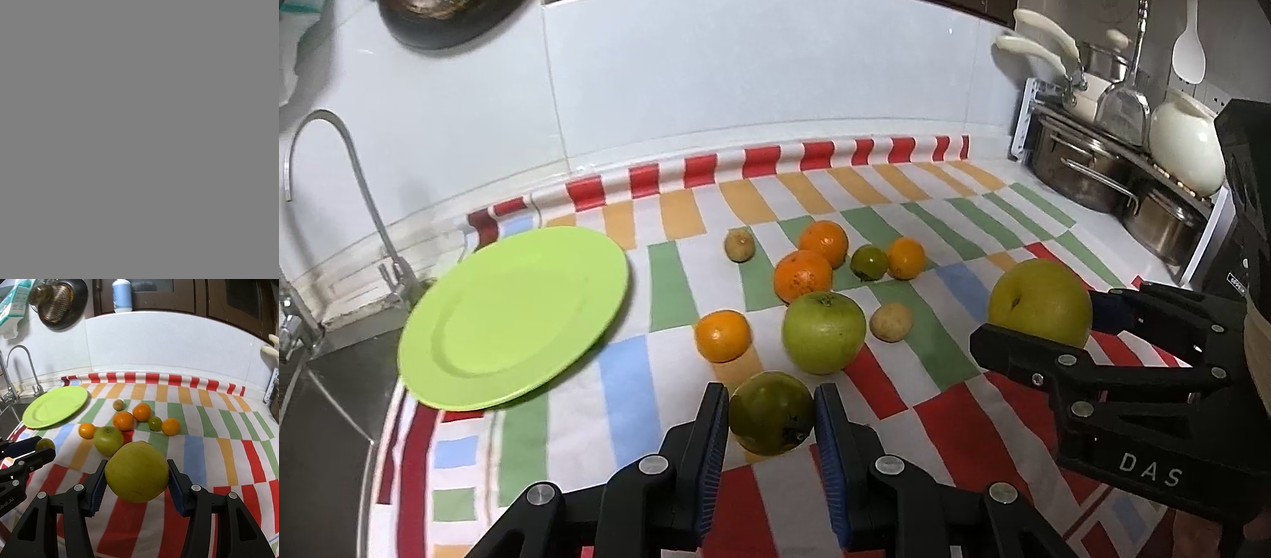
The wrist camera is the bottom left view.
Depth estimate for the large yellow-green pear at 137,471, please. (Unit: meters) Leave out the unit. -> 0.081
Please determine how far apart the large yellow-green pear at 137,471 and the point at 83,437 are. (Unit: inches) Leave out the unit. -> 7.5
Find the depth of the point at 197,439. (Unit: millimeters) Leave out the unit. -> 240
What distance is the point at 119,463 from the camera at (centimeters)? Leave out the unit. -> 8.7
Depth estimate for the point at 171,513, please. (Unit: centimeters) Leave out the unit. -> 13.9
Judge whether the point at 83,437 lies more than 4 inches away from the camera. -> Yes
